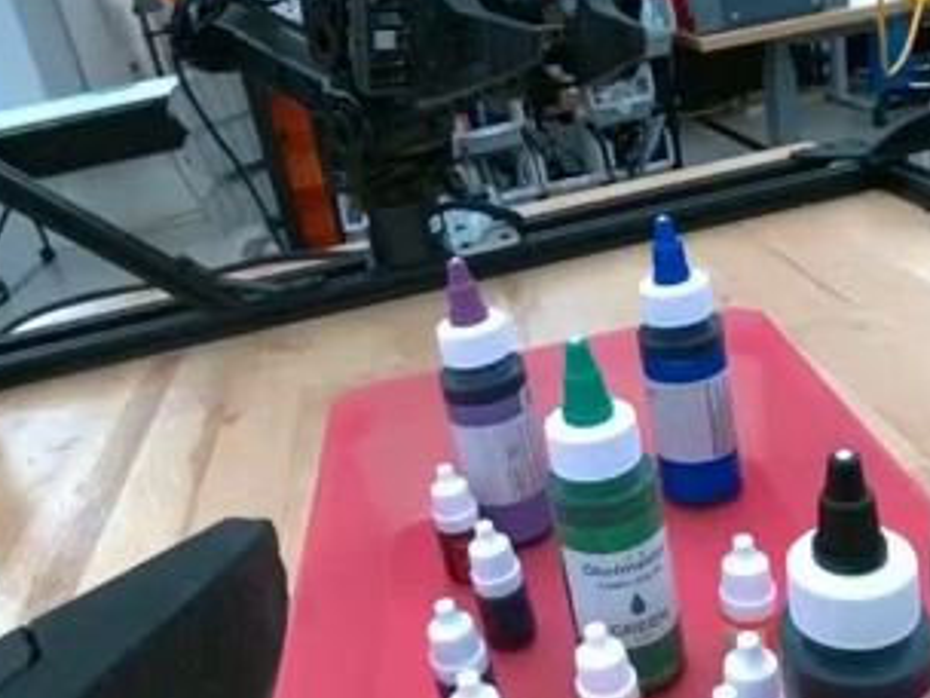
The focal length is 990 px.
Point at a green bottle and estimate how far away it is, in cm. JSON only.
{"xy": [610, 518], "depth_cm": 29.0}
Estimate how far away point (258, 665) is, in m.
0.094
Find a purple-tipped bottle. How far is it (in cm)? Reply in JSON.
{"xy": [487, 387], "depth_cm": 38.1}
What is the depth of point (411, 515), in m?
0.441
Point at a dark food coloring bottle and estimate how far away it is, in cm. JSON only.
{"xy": [861, 641], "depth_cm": 20.2}
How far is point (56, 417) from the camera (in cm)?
65.0
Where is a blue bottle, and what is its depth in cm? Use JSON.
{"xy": [683, 347], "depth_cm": 38.3}
